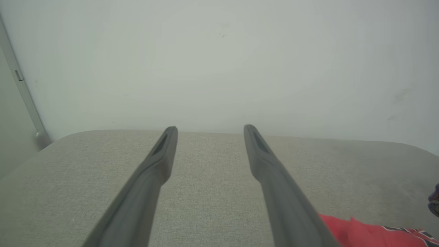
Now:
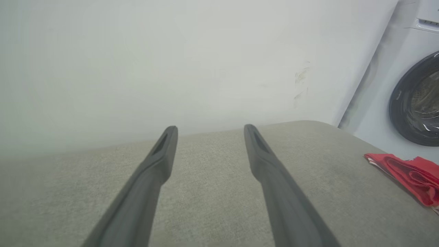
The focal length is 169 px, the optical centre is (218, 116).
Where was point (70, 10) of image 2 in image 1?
[221, 45]
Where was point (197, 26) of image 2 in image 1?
[301, 52]
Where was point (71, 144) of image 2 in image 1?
[200, 129]
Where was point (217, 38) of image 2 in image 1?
[316, 61]
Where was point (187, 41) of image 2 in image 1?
[290, 63]
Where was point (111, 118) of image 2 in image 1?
[227, 115]
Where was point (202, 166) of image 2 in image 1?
[300, 156]
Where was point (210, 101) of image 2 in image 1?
[300, 111]
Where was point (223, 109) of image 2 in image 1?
[311, 120]
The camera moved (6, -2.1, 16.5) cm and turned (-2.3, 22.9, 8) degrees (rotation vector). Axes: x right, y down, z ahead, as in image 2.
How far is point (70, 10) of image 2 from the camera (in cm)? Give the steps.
In image 1: (221, 45)
Lens distortion: too large to triangulate
Depth ≈ 31.3 cm
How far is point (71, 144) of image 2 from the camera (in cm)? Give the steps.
In image 1: (200, 129)
Lens distortion: too large to triangulate
Depth ≈ 41.6 cm
